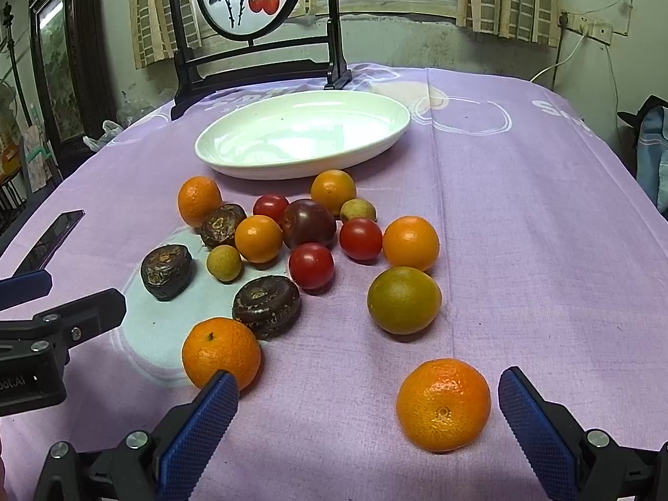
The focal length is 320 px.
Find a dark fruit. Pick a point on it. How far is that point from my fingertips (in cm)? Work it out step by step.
Where the fingertips would meet: at (373, 368), depth ≈ 12.9 cm
Dark fruit: at (308, 222), depth ≈ 21.0 cm
Forward = object depth − fingertip depth = 21.0 − 12.9 = 8.1 cm
Right of the fingertips ≈ -4.2 cm
Down from the fingertips ≈ -7.5 cm
Distance = √(forward² + right² + down²) = √(8.1² + (-4.2)² + (-7.5)²) = 11.8 cm
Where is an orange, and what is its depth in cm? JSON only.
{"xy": [445, 397], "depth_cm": 12.8}
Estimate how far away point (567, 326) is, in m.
0.179
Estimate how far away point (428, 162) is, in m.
0.316
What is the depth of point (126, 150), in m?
0.414
